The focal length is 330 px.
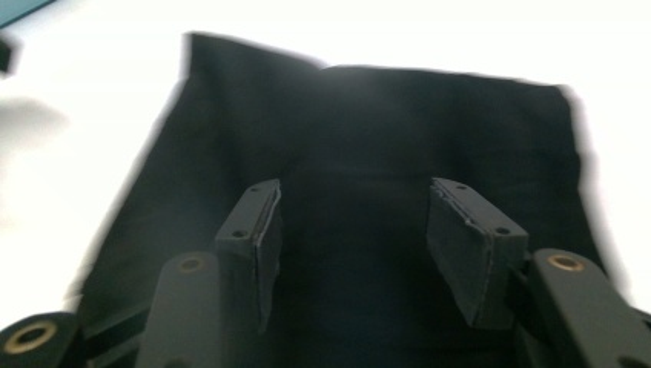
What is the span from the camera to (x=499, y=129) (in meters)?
0.164

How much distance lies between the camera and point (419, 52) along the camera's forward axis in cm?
21.7

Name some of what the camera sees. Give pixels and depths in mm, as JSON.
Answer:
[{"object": "cloth", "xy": [369, 131], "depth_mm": 167}]

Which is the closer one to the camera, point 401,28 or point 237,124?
point 237,124

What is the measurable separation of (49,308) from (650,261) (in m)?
0.250

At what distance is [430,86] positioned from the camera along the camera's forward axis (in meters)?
0.184

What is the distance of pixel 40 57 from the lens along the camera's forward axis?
0.815ft

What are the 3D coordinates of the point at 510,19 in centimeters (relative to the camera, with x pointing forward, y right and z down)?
(22.9, 12.8, -11.4)

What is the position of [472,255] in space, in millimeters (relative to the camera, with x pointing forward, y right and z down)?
(73, 32, 16)

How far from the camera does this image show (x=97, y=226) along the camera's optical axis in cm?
16.5

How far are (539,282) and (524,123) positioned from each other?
13.2 cm

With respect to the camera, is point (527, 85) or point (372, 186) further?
point (527, 85)

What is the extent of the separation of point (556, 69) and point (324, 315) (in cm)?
20.1

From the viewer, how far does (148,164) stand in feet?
0.550

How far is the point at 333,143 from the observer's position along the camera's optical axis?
0.164 metres

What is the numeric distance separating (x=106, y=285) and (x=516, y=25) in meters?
0.278

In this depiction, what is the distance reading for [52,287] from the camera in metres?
0.150
